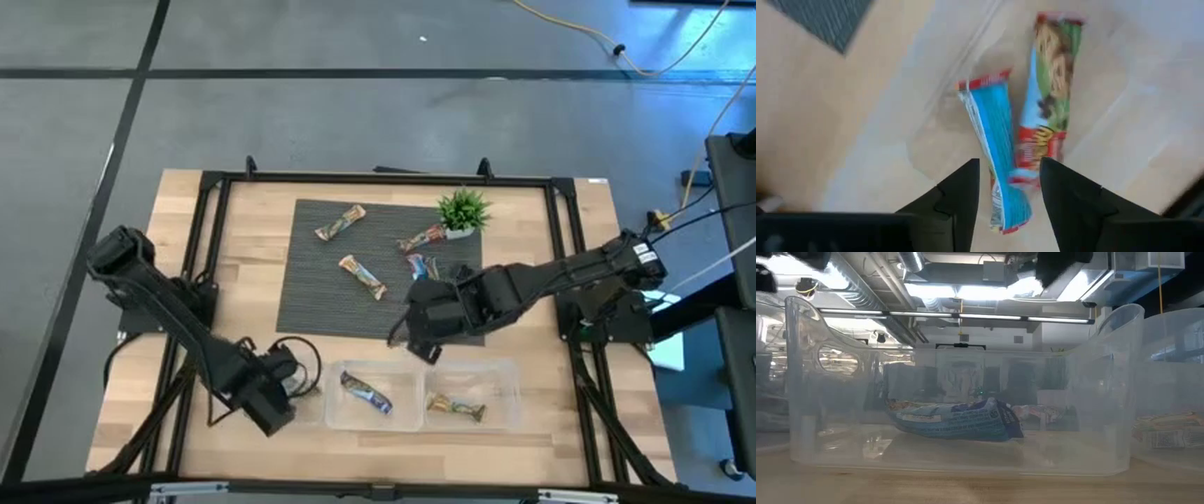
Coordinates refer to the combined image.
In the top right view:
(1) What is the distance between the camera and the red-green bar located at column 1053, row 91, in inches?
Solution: 6.0
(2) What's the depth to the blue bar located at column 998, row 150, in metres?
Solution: 0.162
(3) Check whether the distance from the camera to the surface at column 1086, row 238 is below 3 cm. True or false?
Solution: False.
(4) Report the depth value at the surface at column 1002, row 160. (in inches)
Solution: 6.4
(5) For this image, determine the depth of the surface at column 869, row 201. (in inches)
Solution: 8.0
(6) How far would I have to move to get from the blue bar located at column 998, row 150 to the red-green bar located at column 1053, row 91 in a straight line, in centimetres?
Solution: 5.5
